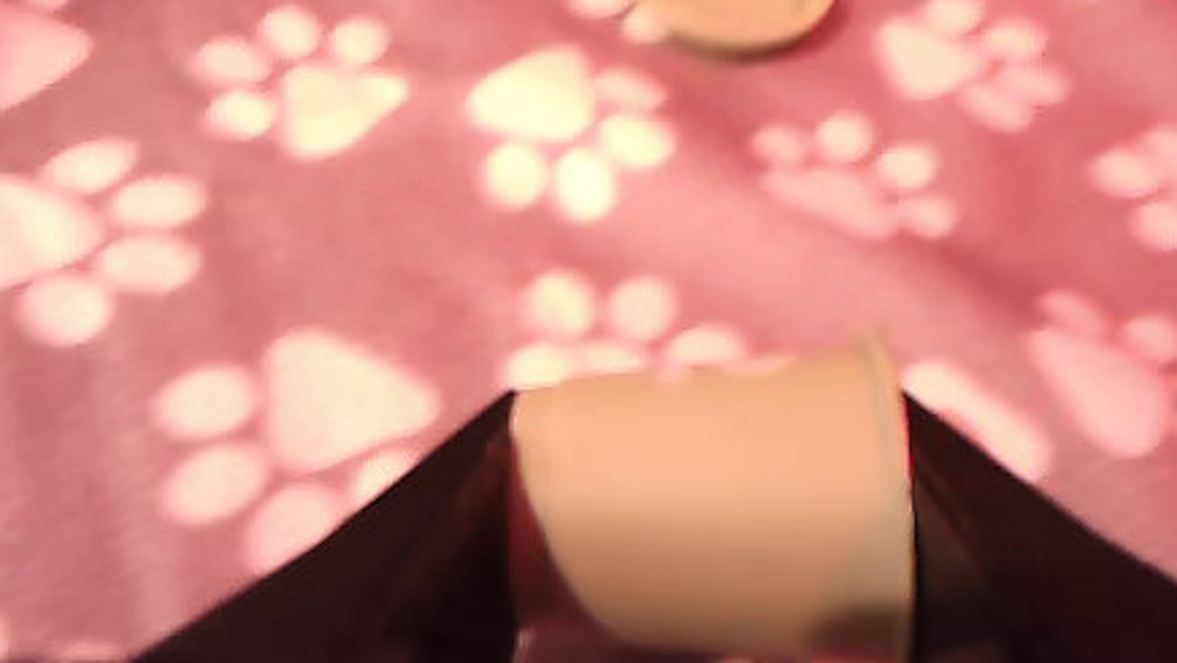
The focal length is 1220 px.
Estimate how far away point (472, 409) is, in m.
0.154
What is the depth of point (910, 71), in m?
0.213
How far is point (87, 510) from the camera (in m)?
0.138
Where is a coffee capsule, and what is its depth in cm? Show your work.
Pixel: (712, 501)
Opposite edges: (709, 369), (714, 658)
Apparent size = √((714 - 709)² + (658 - 369)²) = 289 px
Real size ≈ 2.7 cm
Distance = focal length × real size / apparent size = 1220 × 2.7 / 289 = 11.4 cm
